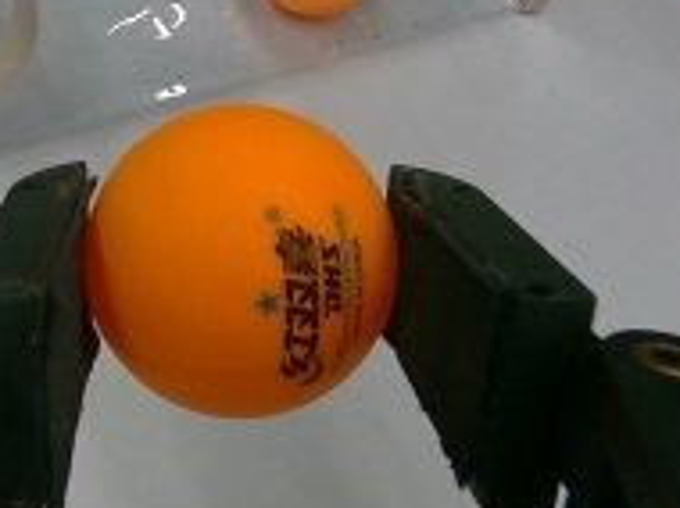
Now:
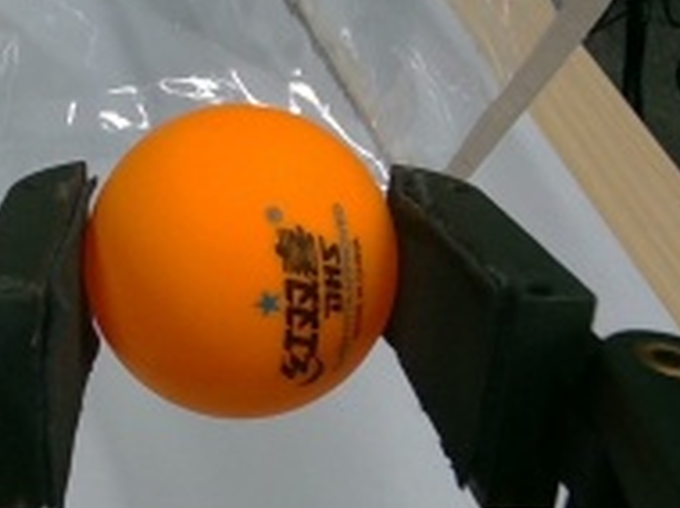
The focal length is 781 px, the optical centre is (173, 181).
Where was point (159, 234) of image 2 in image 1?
moved
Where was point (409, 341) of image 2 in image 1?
on the gripper
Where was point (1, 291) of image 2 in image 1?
on the gripper
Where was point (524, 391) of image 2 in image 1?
on the gripper
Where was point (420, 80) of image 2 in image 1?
out of view
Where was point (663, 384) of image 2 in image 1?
on the gripper
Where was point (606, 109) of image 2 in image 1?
out of view
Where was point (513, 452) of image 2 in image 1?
on the gripper
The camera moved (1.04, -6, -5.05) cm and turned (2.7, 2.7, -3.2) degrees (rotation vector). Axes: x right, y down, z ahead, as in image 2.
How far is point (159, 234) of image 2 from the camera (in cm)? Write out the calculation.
In image 1: it moved, so can't triangulate
Depth ≈ 8.3 cm
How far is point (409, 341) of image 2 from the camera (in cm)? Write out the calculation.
In image 1: it moves with the camera, so can't triangulate
Depth ≈ 9.0 cm
